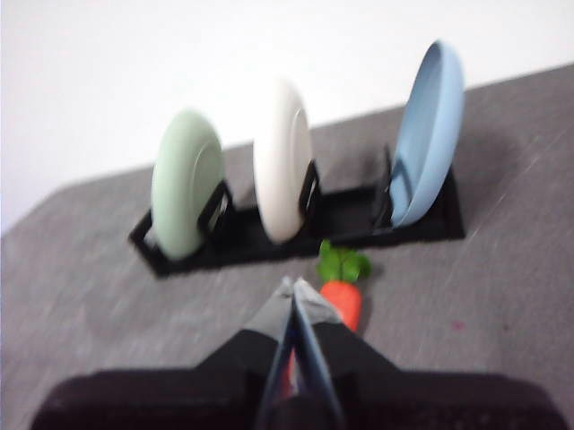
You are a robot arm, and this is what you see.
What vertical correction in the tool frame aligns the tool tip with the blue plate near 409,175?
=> down by 59 mm
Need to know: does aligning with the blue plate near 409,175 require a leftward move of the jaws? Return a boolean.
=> false
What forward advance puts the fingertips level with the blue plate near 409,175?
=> 351 mm
